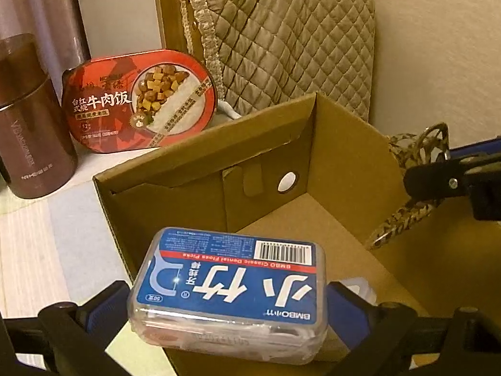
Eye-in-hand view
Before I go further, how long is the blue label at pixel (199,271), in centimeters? 7 centimeters
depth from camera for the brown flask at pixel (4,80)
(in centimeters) 33 centimeters
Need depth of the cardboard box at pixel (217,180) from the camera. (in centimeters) 31 centimeters
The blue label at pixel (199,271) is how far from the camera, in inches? 6 inches
